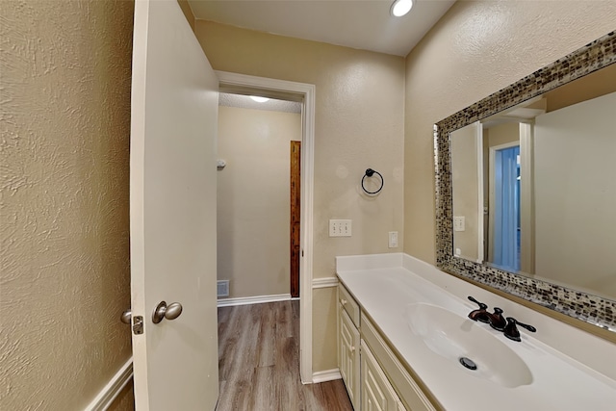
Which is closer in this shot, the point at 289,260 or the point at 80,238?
the point at 80,238

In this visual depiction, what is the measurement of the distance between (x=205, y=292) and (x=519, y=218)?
1544 mm

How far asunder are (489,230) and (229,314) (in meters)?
2.56

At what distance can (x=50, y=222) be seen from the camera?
1.62ft

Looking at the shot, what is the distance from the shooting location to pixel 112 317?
0.68 m

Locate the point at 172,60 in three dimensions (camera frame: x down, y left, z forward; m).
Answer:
(-0.55, 0.51, 0.77)

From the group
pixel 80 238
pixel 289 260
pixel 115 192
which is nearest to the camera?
pixel 80 238

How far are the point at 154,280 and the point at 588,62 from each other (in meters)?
1.56

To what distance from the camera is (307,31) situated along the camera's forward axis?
54.1 inches

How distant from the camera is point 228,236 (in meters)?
2.57

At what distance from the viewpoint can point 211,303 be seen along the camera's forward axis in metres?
1.23

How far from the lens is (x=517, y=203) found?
87cm

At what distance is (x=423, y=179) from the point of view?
1403 mm

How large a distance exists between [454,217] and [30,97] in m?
1.66

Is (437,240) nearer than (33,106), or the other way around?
(33,106)

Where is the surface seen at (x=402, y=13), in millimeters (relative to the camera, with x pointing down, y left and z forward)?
(-1114, -551, 1189)

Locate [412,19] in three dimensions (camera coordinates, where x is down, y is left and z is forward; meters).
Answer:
(-1.15, -0.65, 1.27)

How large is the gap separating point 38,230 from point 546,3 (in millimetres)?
1752

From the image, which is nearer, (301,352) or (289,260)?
(301,352)

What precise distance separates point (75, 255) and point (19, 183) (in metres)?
0.22

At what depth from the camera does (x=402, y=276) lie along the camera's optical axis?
56.2 inches

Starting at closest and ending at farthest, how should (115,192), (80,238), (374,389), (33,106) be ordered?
(33,106) < (80,238) < (115,192) < (374,389)

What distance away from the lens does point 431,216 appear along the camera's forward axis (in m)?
1.34
